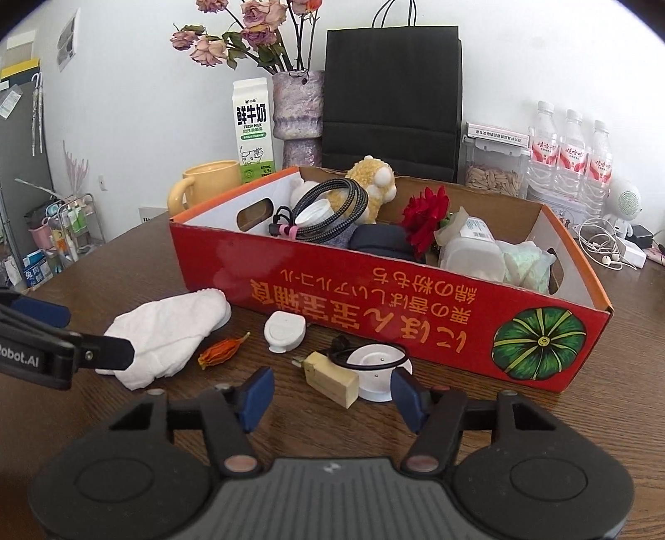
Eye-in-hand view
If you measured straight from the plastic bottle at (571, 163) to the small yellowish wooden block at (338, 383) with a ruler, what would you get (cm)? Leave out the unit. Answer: 57.2
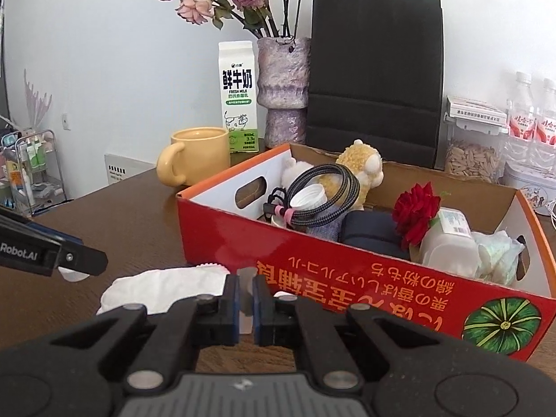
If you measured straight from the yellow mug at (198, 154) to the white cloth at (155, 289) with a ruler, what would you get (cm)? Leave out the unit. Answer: 27.8
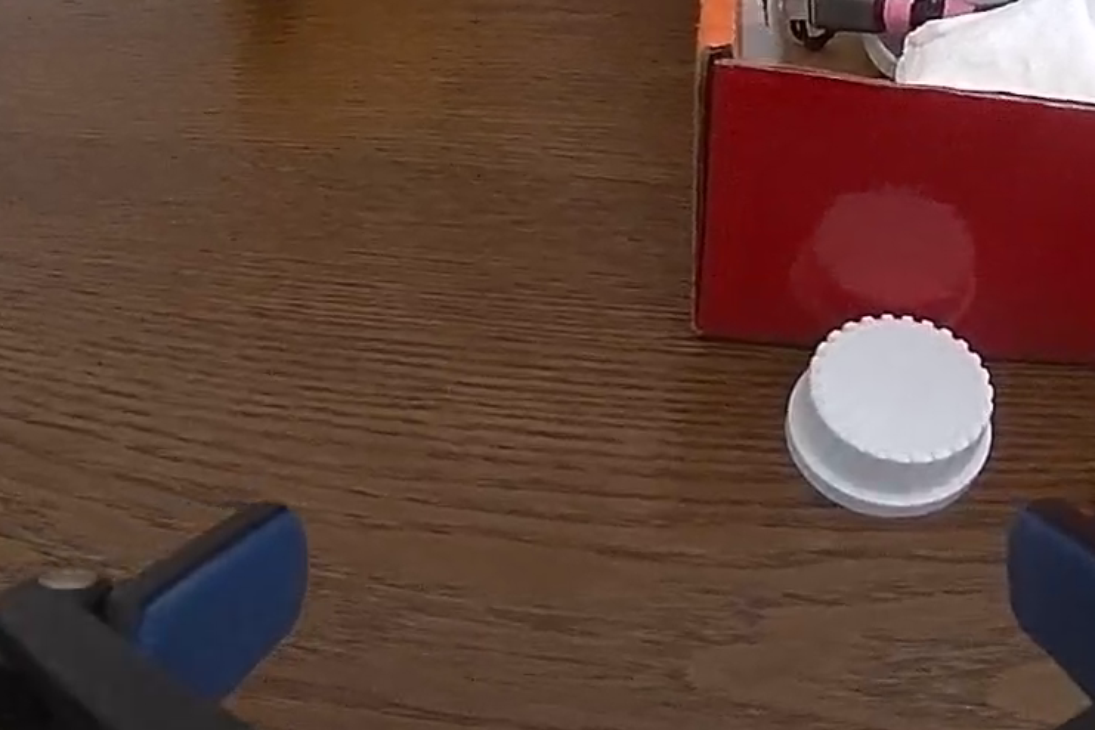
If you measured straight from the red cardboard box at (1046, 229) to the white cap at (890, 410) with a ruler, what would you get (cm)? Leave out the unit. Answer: 4.6
